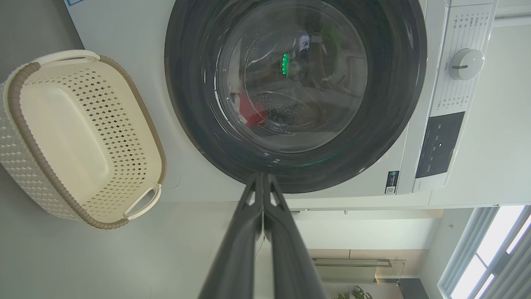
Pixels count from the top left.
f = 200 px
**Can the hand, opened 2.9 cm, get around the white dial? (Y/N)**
N.

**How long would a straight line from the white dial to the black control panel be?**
About 16.3 cm.

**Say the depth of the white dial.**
About 35.2 cm.

